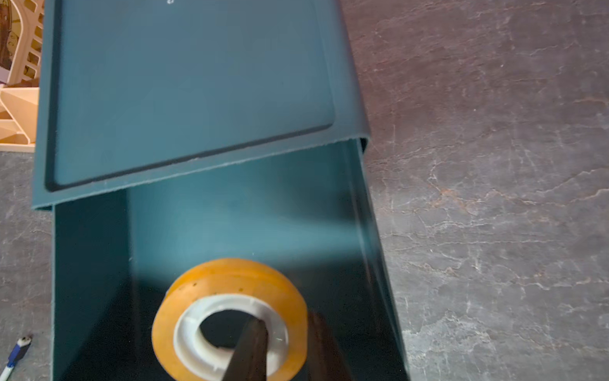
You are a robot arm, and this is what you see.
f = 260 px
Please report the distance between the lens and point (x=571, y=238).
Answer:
about 303 millimeters
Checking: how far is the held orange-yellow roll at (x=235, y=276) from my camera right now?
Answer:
about 90 millimeters
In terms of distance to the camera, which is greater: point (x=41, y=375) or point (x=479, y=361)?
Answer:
point (x=41, y=375)
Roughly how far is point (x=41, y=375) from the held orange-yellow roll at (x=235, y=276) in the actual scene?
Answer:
about 494 millimeters
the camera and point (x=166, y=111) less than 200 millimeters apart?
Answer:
yes
